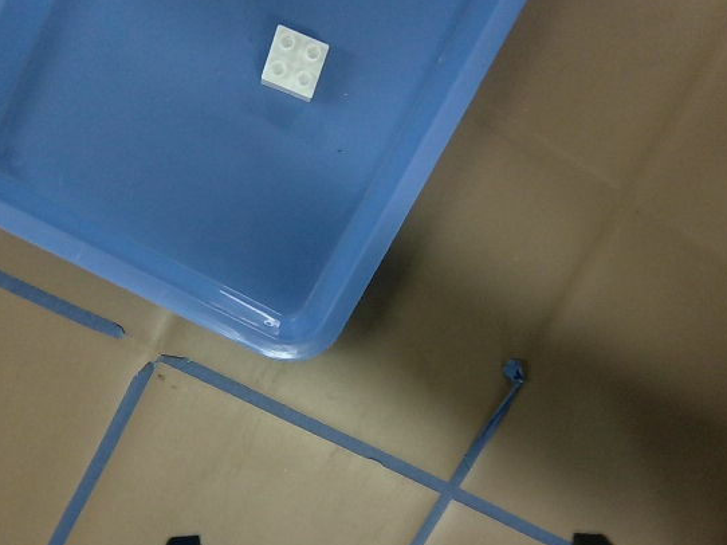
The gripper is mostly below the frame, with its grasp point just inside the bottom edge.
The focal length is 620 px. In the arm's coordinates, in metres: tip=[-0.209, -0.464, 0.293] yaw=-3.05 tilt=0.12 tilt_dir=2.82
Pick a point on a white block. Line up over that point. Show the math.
White block: pixel (298, 55)
Going straight down, the gripper lands at: (320, 348)
Gap right in the picture ≈ -0.008 m
Gap up in the picture ≈ 0.180 m
Picture right, in the arm's axes = (cos(yaw), sin(yaw)) = (cos(-3.05), sin(-3.05)) = (-0.996, -0.091)
Picture up, in the arm's axes = (-sin(yaw), cos(yaw)) = (0.091, -0.996)
Move = gap right · picture right + gap up · picture up = -0.008 · (-0.996, -0.091) + 0.180 · (0.091, -0.996) = (0.024, -0.179) m
New position = tip + move = (-0.209, -0.464) + (0.024, -0.179) = (-0.185, -0.643) m
Distance to move = √(0.024² + (-0.179)²) = 0.181 m
Lined up already (within 0.02 m)? 0.181 ≥ 0.02, so no
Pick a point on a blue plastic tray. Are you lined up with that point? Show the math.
Blue plastic tray: pixel (106, 126)
Going straight down, the gripper lands at: (320, 348)
Gap right in the picture ≈ -0.127 m
Gap up in the picture ≈ 0.143 m
Picture right, in the arm's axes = (cos(yaw), sin(yaw)) = (cos(-3.05), sin(-3.05)) = (-0.996, -0.091)
Picture up, in the arm's axes = (-sin(yaw), cos(yaw)) = (0.091, -0.996)
Move = gap right · picture right + gap up · picture up = -0.127 · (-0.996, -0.091) + 0.143 · (0.091, -0.996) = (0.140, -0.131) m
New position = tip + move = (-0.209, -0.464) + (0.140, -0.131) = (-0.069, -0.595) m
Distance to move = √(0.140² + (-0.131)²) = 0.192 m
Lined up (within 0.02 m)? 0.192 ≥ 0.02, so no
